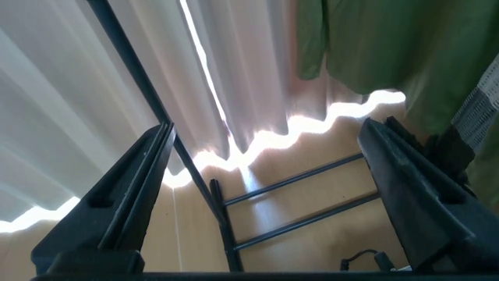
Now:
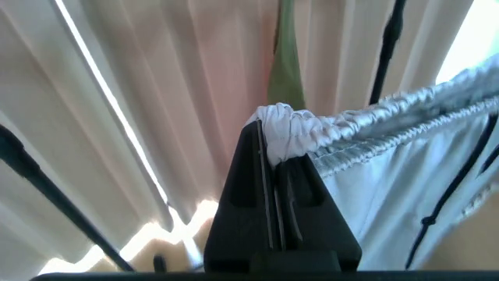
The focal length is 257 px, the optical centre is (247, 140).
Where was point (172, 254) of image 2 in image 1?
[228, 180]
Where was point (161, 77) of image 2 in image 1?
out of view
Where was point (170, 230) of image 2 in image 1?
[226, 158]
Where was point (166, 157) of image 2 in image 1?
[229, 68]
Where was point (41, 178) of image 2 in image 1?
[113, 17]
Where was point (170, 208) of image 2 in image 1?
[229, 133]
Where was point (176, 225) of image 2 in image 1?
[232, 153]
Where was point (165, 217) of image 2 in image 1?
[224, 142]
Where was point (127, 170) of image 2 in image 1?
[188, 80]
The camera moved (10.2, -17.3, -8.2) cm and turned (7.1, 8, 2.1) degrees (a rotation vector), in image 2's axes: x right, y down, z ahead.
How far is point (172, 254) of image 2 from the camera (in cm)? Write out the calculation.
Same point in image 1: (228, 180)
Lens distortion: small
Without the rotation = (228, 180) rotated by (-7.1, -8, -2.1) degrees = (192, 216)
Parallax in y = 216 − 254 = -38 px
Pixels from centre = 216 − 140 = 76 px
Depth = (focal length × move down − pixels from centre × move ahead) ÷ parallax = (257 × (-17.3) − 76 × (-8.2)) ÷ (-38) = (-4446.1 − (-623.2)) ÷ (-38) = -3822.9 ÷ (-38) = 100.6 cm
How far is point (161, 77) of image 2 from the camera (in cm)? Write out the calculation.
Same point in image 1: out of view, so can't triangulate
Estimated depth ≈ 69.5 cm
